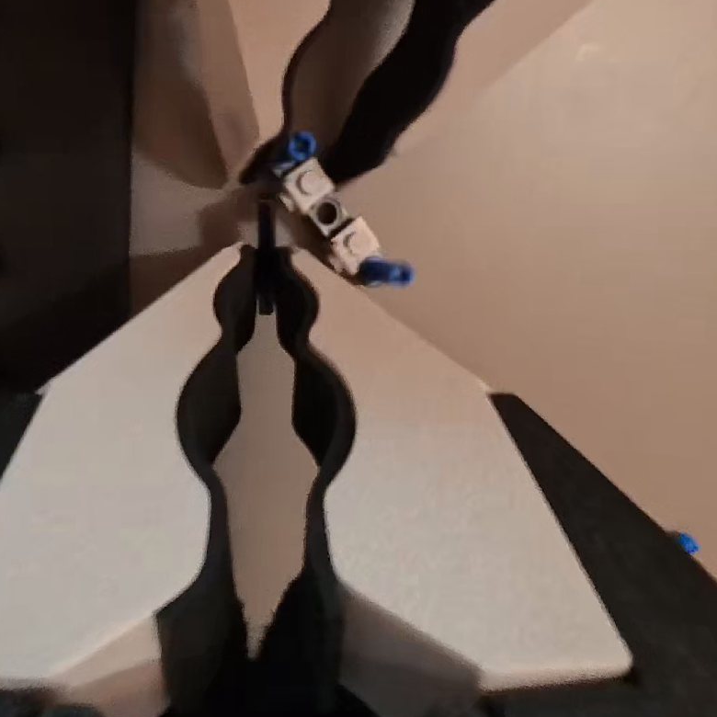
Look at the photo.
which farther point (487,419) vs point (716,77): point (716,77)
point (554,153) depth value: 6.9 in
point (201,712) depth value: 7.2 in
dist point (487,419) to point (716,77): 5.2 in
